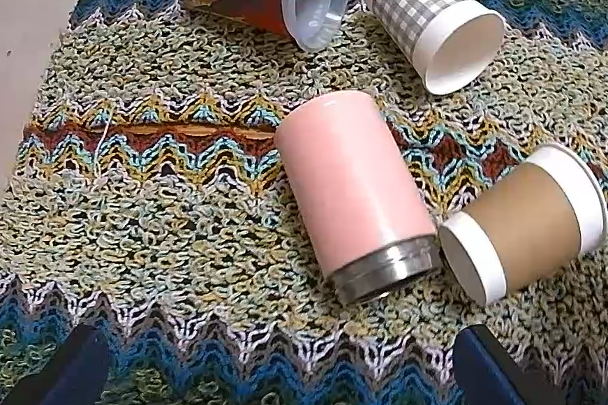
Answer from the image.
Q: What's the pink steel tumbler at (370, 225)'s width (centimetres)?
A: 5.8 centimetres wide.
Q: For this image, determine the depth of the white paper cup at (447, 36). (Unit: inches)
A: It's roughly 8.5 inches from the lens.
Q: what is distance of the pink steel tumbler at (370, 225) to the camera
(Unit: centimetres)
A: Its depth is about 19.2 centimetres.
